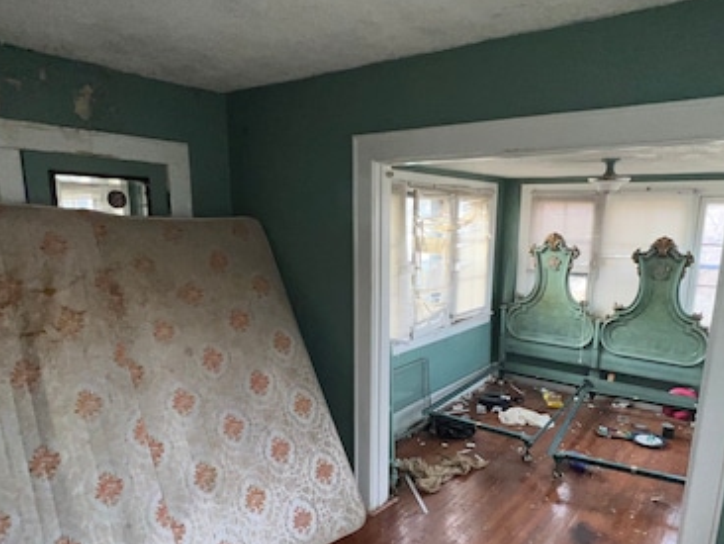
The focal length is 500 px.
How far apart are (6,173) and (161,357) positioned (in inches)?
37.9

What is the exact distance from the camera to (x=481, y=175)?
460cm

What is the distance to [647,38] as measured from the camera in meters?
1.60

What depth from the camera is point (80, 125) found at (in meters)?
2.51

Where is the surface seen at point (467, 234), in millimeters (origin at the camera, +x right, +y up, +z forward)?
(985, 311, 4527)

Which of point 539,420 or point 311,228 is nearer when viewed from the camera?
point 311,228

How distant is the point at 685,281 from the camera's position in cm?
407

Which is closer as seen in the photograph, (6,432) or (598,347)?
(6,432)

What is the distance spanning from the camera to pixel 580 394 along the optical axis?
140 inches

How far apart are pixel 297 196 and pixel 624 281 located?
333 cm

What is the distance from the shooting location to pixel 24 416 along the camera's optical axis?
187 centimetres

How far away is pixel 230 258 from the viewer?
2.61 metres

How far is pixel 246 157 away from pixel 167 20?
1.02m

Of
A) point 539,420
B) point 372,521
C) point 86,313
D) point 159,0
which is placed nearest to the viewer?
point 159,0

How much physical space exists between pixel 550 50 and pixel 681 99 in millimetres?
487

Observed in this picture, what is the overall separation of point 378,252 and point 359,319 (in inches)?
13.8

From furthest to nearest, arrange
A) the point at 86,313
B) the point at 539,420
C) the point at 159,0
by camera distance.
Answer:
the point at 539,420 → the point at 86,313 → the point at 159,0

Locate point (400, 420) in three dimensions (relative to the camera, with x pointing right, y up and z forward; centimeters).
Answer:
(31, -115, 371)

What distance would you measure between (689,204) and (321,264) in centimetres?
345

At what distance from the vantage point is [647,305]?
4089 mm

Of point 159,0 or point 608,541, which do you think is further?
point 608,541

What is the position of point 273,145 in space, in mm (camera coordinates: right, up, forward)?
(-427, 625, 2781)

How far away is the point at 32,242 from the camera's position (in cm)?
215
